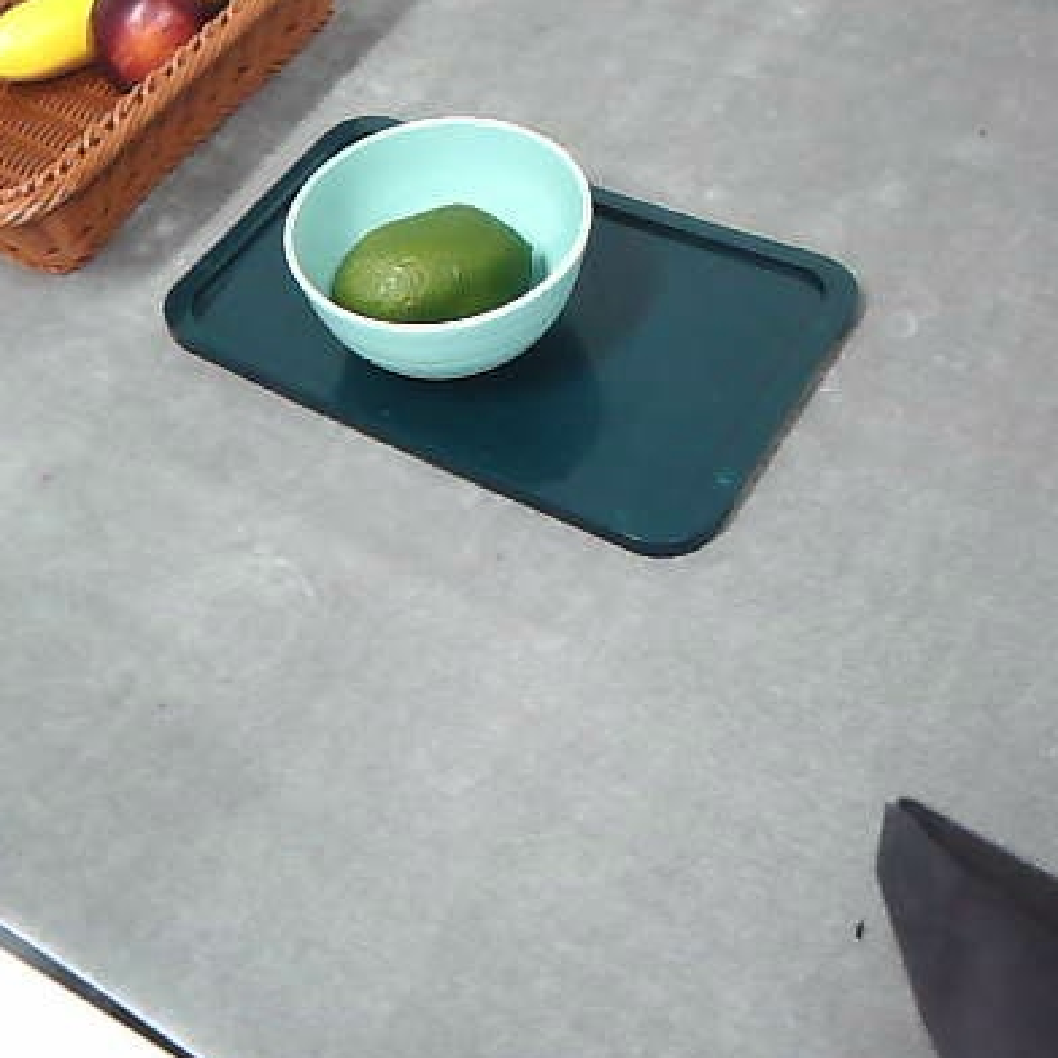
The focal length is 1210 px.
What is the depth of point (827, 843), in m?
0.377
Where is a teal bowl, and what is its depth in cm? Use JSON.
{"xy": [360, 179], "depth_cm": 50.4}
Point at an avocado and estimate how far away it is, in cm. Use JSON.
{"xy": [433, 265], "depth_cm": 46.8}
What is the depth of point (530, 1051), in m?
0.354
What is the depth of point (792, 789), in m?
0.388
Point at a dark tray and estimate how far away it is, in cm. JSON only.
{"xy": [708, 349], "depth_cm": 49.3}
